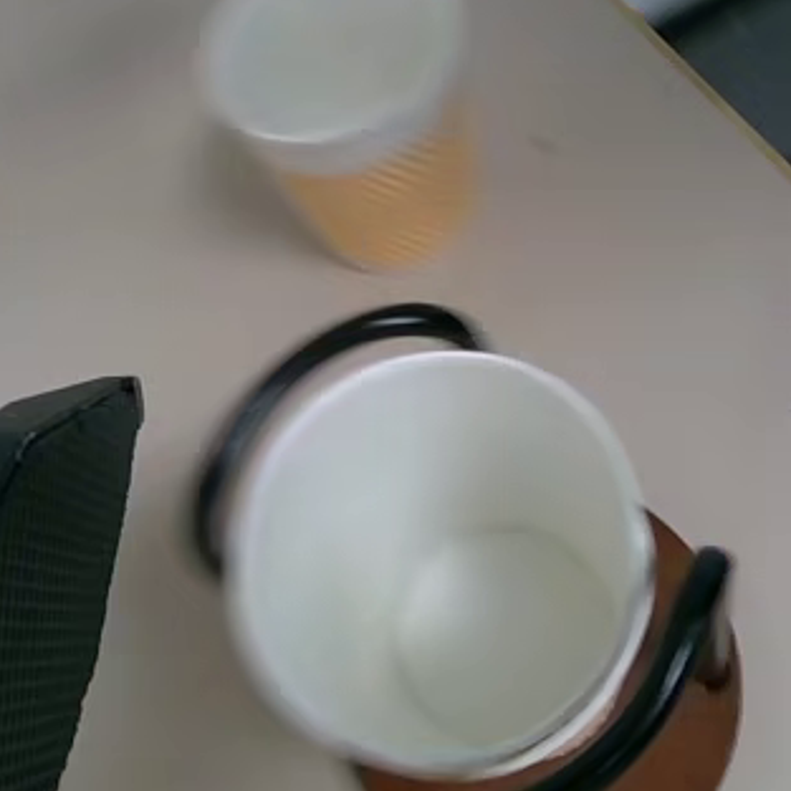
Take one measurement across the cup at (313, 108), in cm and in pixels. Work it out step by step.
Real size ≈ 6.7 cm
Edge pixels: (215, 115), (460, 99)
Size in the image = √((460 - 215)² + (115 - 99)²) = 246 px
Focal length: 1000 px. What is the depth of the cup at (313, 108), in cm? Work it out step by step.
Depth = focal length × real size / size in the image = 1000 × 6.7 / 246 = 27.2 cm
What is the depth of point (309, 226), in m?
0.341
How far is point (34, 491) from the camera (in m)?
0.076
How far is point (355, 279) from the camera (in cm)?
32.8
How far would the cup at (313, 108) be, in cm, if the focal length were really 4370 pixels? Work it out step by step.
Depth = focal length × real size / size in the image = 4370 × 6.7 / 246 = 119.0 cm
